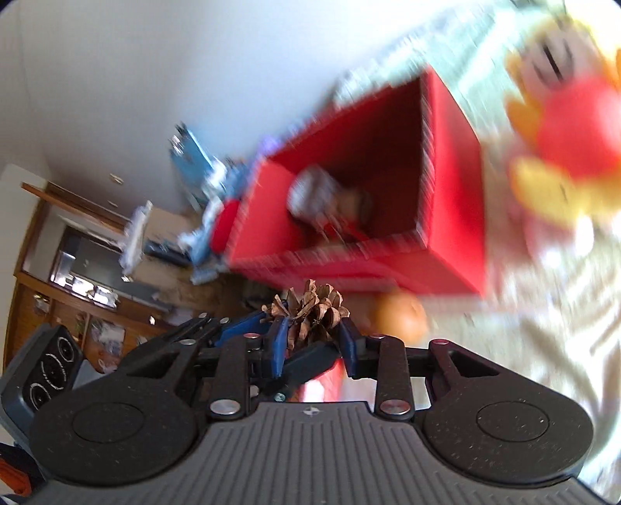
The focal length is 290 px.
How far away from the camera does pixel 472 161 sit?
0.26 m

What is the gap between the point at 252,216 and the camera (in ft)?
1.36

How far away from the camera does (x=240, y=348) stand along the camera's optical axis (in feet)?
0.28

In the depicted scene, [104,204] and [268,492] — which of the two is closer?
[268,492]

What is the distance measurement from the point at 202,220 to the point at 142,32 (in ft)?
2.40

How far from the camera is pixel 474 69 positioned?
12.86 inches

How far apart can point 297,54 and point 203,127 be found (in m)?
0.50

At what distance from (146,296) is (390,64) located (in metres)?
4.04

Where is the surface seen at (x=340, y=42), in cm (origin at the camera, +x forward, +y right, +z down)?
(55.5, 6.5, -49.6)

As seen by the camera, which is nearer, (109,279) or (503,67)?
(503,67)

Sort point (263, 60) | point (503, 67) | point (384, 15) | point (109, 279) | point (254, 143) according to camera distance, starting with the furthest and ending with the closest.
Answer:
point (109, 279) > point (254, 143) > point (263, 60) > point (384, 15) > point (503, 67)

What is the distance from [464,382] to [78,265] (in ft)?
14.85

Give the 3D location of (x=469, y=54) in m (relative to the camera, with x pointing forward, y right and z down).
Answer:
(0.342, 0.256, -0.324)

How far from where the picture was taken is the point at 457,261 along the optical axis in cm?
19.5

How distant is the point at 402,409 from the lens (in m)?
0.06

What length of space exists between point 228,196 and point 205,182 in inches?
5.48

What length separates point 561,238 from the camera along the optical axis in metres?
0.17

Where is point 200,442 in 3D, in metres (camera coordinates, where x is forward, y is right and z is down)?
(0.045, -0.022, 0.037)

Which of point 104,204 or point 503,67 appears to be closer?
point 503,67

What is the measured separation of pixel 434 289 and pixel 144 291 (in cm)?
411.5

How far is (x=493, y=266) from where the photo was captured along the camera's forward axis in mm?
242

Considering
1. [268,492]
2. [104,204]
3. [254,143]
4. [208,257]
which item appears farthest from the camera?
[104,204]

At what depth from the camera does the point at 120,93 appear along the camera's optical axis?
0.78 metres
